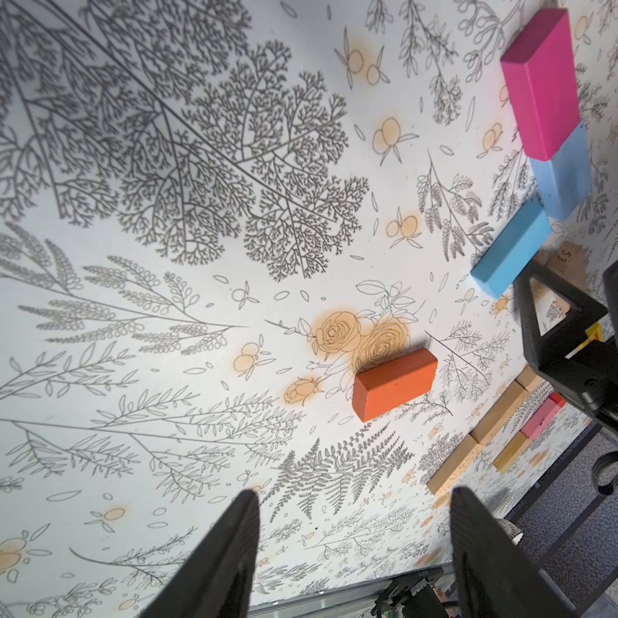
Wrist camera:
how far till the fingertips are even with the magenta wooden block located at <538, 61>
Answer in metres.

Roughly 0.122 metres.

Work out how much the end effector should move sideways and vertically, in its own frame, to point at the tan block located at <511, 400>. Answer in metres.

In gripper coordinates, pointing the fingers straight at the tan block located at <511, 400> calls for a shift of 0.174 metres right and 0.166 metres down.

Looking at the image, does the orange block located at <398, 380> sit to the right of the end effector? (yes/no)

Yes.

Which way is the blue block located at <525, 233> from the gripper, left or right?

I'm going with right.

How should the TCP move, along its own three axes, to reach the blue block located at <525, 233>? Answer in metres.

Using the gripper's own axes, the move from the fingertips to the blue block located at <525, 233> is 0.114 metres right, 0.026 metres up and 0.159 metres forward.

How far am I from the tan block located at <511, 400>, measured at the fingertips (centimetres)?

33.2 centimetres from the fingertips.

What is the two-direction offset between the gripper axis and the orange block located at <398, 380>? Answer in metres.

To line the gripper up with the orange block located at <398, 380> in its own frame, it should move 0.031 metres right and 0.054 metres down.

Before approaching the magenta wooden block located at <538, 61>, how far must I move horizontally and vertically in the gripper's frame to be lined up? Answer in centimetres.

Move the gripper 8.4 centimetres right and 11.0 centimetres up.

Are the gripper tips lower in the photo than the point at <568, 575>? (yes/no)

No.

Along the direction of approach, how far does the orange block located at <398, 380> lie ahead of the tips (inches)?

4.7 inches from the fingertips.

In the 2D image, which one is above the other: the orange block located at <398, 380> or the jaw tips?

In the 2D image, the orange block located at <398, 380> is above the jaw tips.

